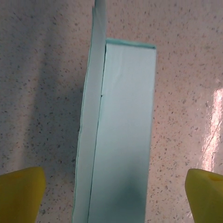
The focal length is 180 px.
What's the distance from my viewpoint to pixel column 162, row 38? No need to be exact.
25 centimeters.
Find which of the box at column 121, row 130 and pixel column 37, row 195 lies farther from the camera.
The box at column 121, row 130.
